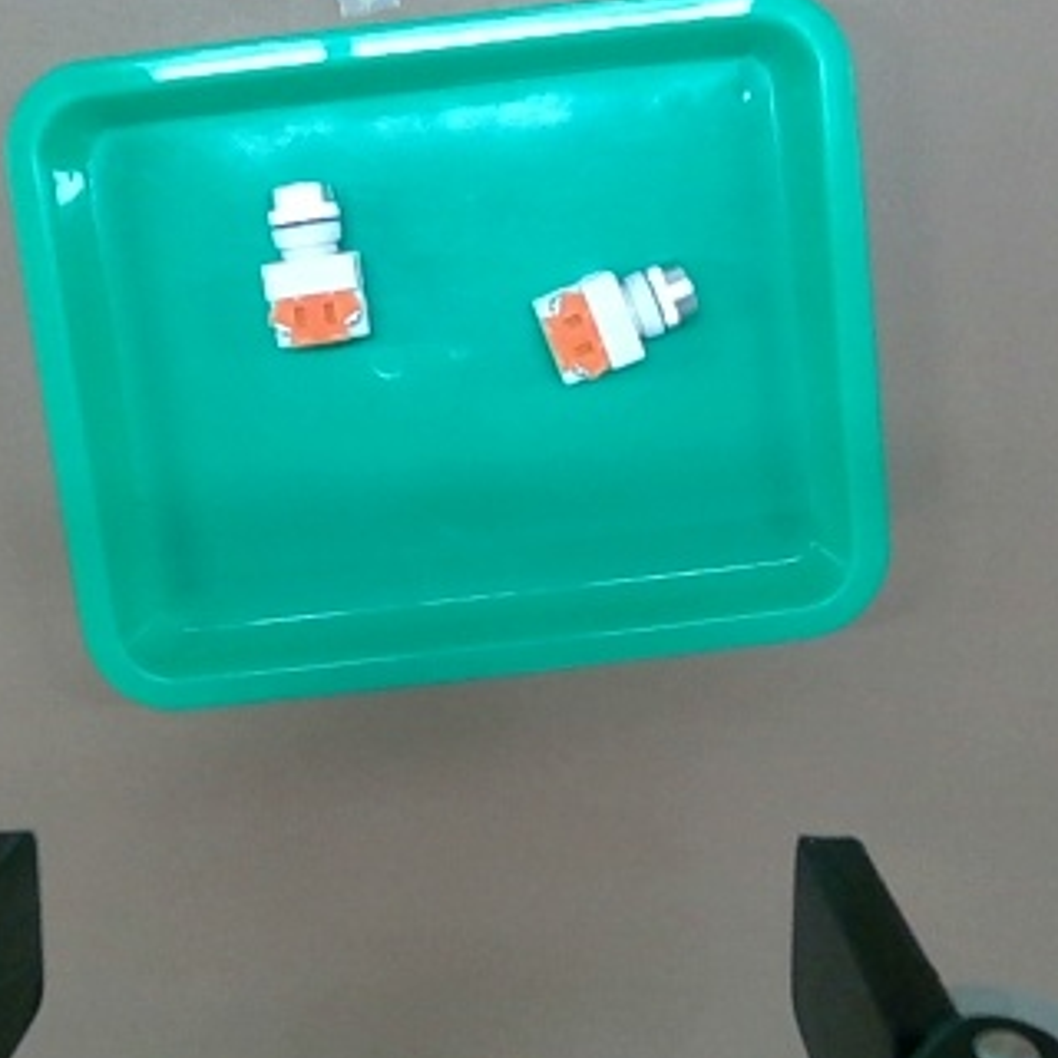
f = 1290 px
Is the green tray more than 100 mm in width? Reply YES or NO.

YES

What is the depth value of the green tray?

554 mm

